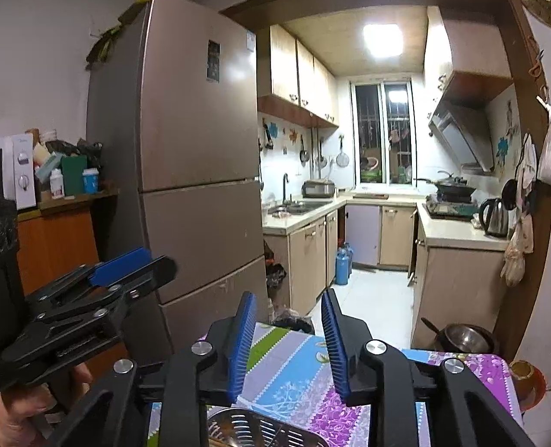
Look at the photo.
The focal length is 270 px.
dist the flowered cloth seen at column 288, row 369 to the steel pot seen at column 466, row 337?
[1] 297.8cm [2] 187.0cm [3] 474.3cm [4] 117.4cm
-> [4] 117.4cm
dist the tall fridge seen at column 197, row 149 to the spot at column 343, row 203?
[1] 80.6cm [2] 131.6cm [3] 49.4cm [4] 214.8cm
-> [4] 214.8cm
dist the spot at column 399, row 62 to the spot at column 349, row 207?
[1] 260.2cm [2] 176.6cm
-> [2] 176.6cm
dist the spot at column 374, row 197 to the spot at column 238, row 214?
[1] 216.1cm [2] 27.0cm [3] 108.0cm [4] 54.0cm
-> [1] 216.1cm
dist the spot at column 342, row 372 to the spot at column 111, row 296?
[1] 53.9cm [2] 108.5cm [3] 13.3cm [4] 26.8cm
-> [3] 13.3cm
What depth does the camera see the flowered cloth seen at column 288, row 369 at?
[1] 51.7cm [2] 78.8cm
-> [1] 51.7cm
